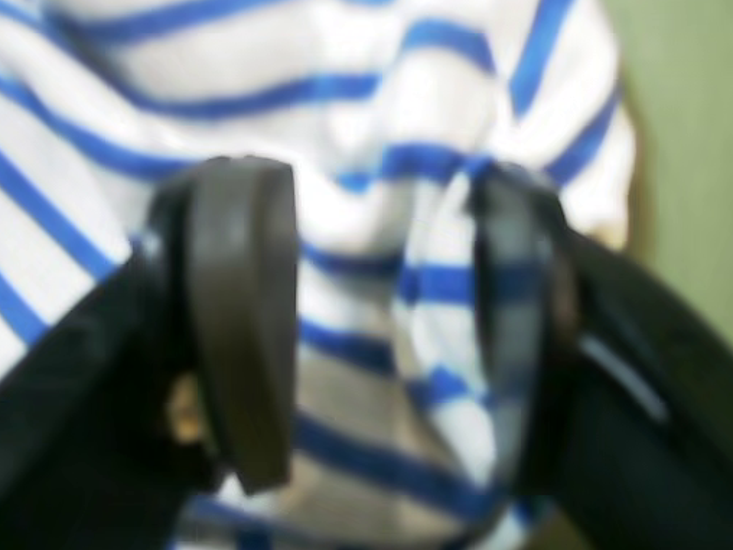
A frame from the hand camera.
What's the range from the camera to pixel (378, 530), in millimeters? 119 mm
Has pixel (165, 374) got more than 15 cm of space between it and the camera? No
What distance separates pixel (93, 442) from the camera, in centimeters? 7.6 cm
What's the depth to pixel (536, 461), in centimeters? 9.3 cm
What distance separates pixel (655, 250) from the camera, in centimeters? 12.0 cm
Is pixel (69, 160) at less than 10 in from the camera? Yes
